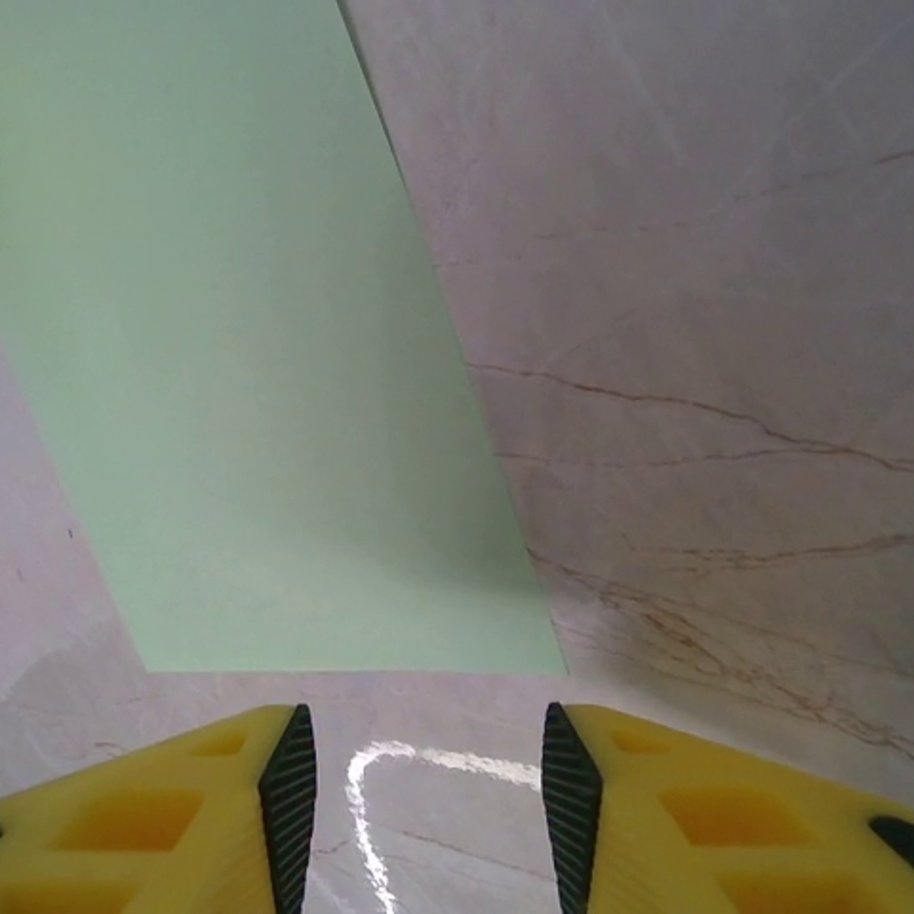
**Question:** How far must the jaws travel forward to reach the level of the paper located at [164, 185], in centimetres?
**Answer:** 4.8 centimetres

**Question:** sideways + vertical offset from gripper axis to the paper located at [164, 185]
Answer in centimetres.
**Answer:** left: 3.8 centimetres, then up: 6.0 centimetres

